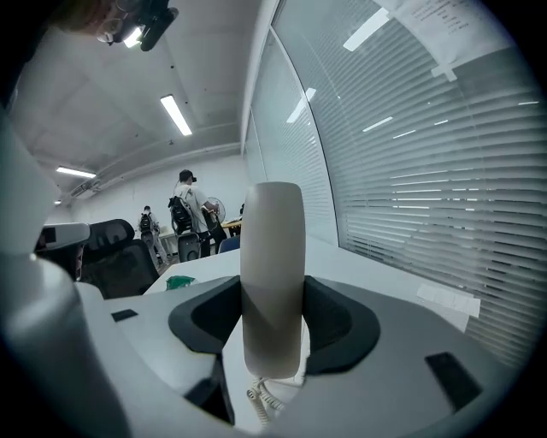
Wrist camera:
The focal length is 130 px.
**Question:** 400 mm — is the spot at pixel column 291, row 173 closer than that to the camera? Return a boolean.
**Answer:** false

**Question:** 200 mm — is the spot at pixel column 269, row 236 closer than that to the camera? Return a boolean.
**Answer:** true

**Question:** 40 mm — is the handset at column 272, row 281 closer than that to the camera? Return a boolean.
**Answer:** false

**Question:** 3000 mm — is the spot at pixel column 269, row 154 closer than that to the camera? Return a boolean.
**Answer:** true

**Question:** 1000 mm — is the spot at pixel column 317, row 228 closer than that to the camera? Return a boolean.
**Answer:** true

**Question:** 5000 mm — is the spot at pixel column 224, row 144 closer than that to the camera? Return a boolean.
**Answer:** true

